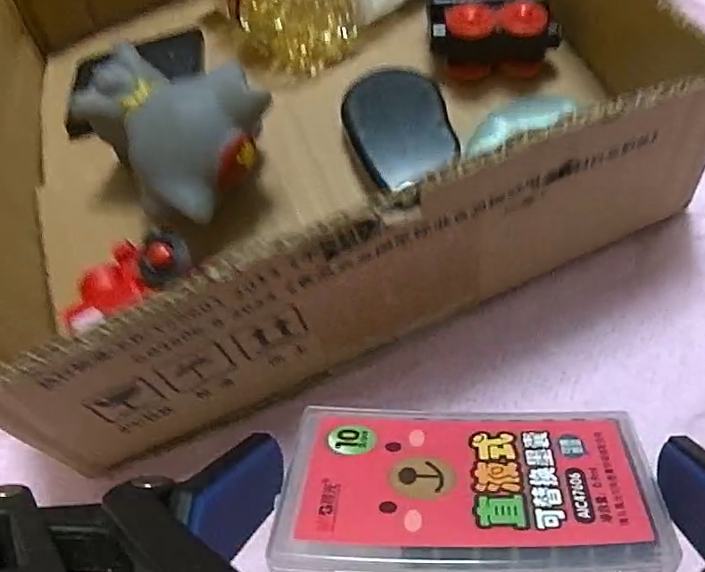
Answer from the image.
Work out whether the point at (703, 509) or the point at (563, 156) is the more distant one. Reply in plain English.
The point at (563, 156), by depth.

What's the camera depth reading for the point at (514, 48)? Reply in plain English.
About 24.6 cm.

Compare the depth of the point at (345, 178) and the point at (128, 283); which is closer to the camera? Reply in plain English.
That would be the point at (128, 283).

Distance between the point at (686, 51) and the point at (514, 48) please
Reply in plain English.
Roughly 7.3 cm in a straight line.

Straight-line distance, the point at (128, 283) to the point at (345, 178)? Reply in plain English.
About 9.0 cm apart.

